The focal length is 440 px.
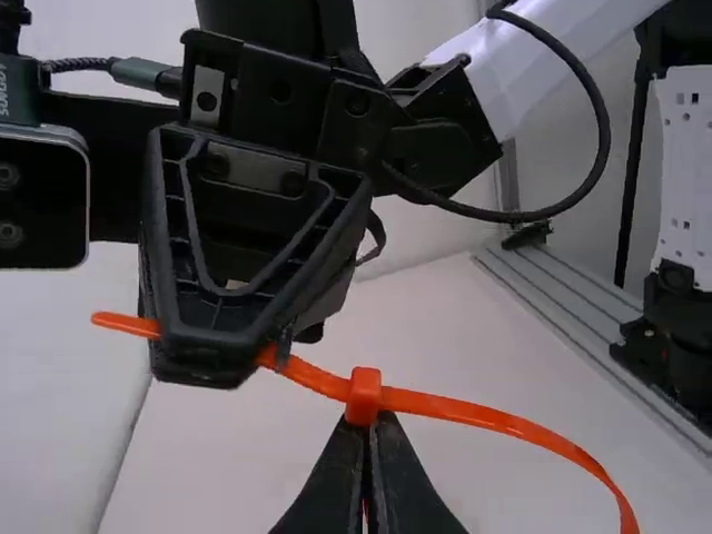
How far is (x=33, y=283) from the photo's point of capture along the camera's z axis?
0.591 m

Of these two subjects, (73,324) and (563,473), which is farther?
(73,324)

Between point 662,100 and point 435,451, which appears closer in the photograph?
point 662,100

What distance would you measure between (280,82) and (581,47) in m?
0.196

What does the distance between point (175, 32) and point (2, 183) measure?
702mm

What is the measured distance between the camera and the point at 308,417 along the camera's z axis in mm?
621

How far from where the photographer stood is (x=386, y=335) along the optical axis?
29.92 inches

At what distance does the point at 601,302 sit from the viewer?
0.655 m

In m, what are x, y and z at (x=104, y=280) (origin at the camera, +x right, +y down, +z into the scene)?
(-0.468, 0.017, 0.771)

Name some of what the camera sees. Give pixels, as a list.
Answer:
- strap [501, 421]

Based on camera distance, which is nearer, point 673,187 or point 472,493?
point 673,187

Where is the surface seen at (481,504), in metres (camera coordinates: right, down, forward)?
(0.121, 0.245, 0.452)

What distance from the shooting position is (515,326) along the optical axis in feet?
2.295

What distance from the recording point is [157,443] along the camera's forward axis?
2.109 ft

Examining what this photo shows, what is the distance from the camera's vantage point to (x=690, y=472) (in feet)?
1.423

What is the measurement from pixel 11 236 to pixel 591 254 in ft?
3.436

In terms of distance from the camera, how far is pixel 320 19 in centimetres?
19.9

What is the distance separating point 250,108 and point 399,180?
93 millimetres
